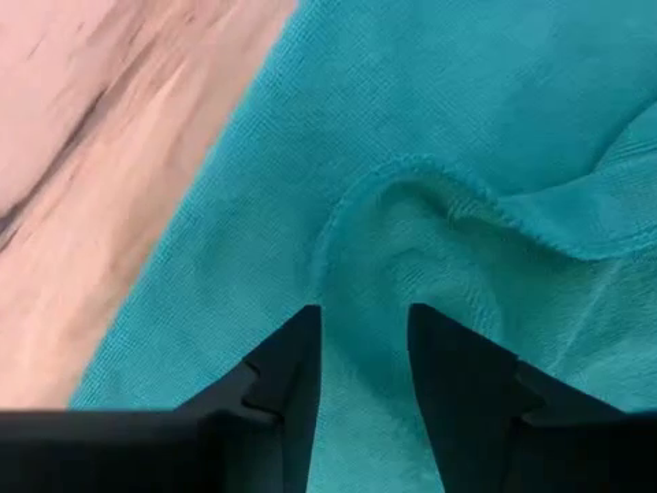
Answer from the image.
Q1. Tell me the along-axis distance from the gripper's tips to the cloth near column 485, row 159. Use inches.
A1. I'd say 0.7 inches.

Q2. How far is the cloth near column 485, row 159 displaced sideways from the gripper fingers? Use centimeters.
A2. Looks like 3.0 centimeters to the right.

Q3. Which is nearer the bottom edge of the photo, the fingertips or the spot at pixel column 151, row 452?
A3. The spot at pixel column 151, row 452 is nearer the bottom of the photo than the fingertips.

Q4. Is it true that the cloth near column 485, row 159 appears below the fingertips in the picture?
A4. No.

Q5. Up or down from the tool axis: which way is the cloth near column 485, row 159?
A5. Move up.

